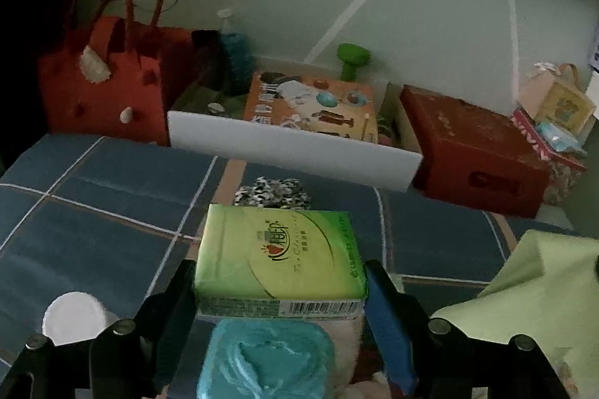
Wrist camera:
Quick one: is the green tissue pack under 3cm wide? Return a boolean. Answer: False
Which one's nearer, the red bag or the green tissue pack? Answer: The green tissue pack.
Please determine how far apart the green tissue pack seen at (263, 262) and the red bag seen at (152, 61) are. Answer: 41.7cm.
